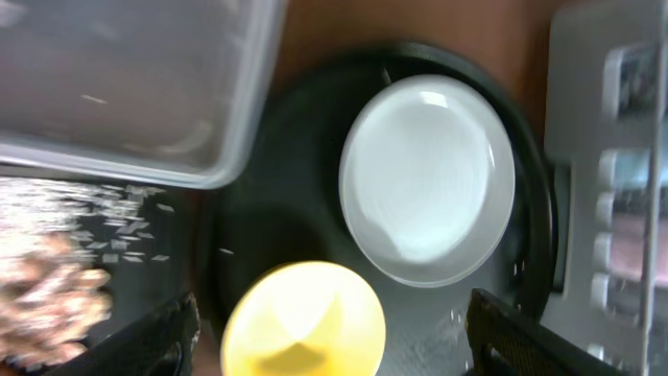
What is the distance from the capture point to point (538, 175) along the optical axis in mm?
365

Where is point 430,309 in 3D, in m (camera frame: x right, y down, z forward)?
(0.095, 0.120, 0.336)

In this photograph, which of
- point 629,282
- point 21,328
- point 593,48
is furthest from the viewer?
point 593,48

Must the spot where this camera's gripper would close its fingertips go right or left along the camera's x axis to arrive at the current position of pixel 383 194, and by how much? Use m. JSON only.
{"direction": "right", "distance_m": 0.046}

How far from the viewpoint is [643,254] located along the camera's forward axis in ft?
0.99

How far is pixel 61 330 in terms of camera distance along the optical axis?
228mm

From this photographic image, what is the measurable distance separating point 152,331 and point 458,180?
31.8 cm

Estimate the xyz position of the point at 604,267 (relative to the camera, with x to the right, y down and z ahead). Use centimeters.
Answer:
(26.7, 7.8, 33.1)

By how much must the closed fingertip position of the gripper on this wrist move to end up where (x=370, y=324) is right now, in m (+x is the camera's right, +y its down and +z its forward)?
(0.029, 0.075, 0.175)

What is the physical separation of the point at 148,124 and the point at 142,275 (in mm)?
111

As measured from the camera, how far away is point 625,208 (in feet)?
1.05

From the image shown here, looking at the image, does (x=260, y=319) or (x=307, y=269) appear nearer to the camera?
(x=307, y=269)

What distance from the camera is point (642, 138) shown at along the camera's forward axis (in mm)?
304

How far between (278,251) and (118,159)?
5.35 inches

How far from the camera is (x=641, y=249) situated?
30.5 cm

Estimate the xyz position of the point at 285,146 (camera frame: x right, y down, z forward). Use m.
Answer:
(-0.041, -0.035, 0.284)

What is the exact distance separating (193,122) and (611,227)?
0.40 meters

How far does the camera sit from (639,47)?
30.9 cm

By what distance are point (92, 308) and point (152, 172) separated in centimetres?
14.5

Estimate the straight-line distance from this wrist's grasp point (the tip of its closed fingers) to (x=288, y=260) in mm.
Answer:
197

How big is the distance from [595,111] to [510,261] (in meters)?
0.18

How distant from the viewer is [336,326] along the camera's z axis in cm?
29.4

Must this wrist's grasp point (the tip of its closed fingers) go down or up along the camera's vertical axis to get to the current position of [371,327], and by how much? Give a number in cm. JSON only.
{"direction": "down", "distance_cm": 7.7}

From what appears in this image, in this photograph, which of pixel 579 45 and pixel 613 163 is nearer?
pixel 613 163

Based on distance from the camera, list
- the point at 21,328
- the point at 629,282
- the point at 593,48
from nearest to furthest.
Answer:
the point at 21,328 < the point at 629,282 < the point at 593,48

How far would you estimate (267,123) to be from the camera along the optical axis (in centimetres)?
27.3

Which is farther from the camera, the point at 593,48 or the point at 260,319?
the point at 593,48
